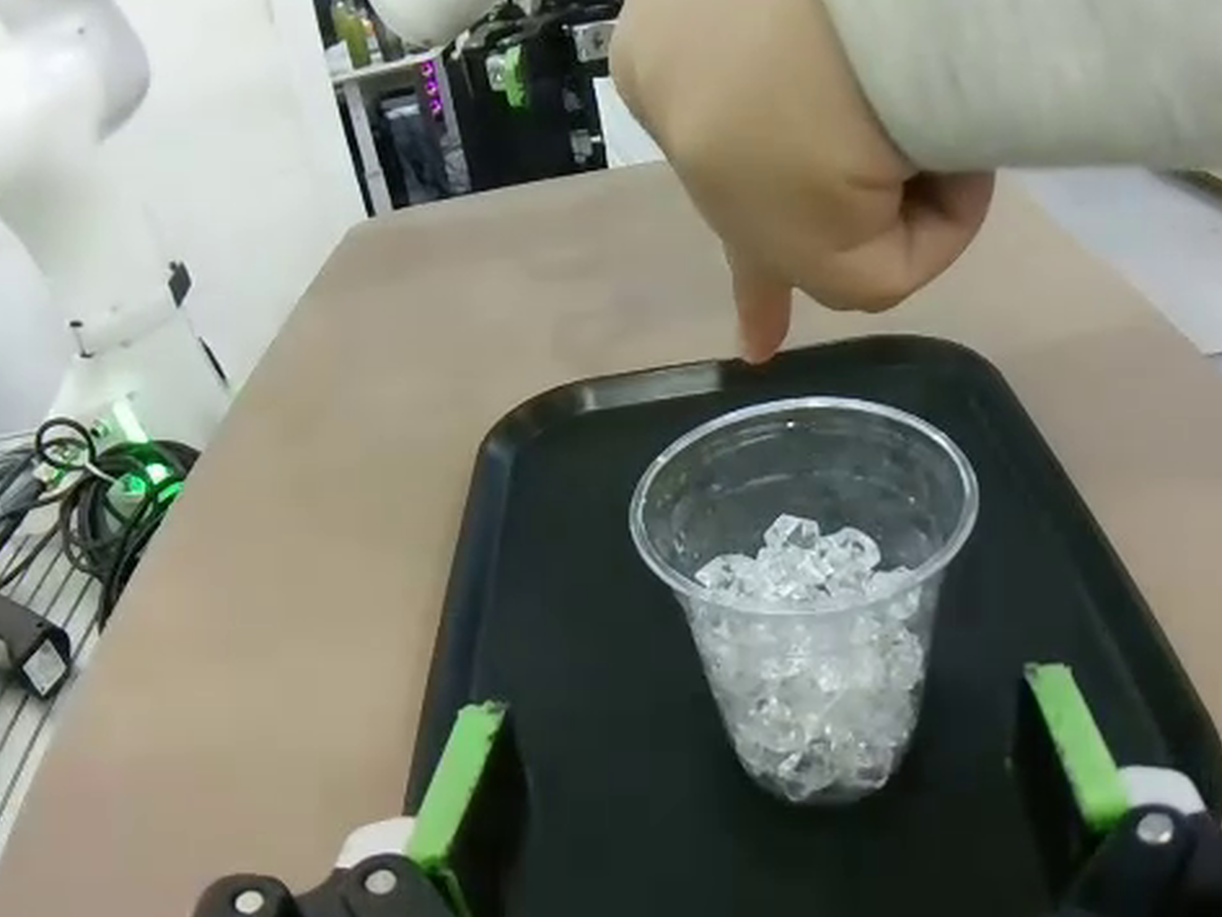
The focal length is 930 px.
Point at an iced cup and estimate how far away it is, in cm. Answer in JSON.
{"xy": [814, 677], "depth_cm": 23.9}
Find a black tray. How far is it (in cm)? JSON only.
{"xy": [671, 882], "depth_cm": 26.1}
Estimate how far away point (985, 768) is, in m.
0.28
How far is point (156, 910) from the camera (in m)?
0.26
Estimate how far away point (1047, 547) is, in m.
0.36
